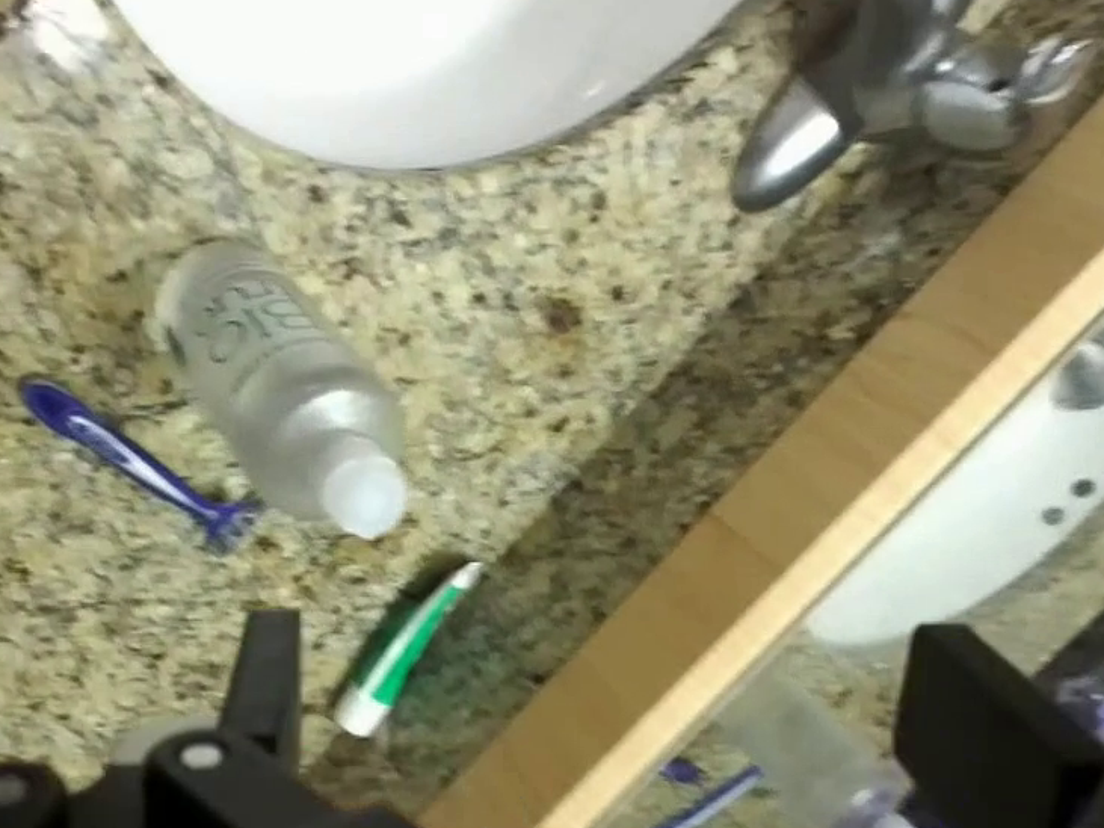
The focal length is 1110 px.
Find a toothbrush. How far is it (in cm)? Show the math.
Location: (222, 519)
Opposite edges: (26, 404), (247, 532)
Span in pixels = √((247 − 26)² + (532 − 404)²) = 255 px
Physical span ≈ 11.9 cm
Distance = focal length × physical span ÷ span in pixels = 1110 × 11.9 ÷ 255 = 51.8 cm
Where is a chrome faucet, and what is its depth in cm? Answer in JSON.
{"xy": [900, 80], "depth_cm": 46.5}
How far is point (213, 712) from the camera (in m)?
0.59
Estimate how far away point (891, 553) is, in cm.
80.7
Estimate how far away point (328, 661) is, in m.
0.61
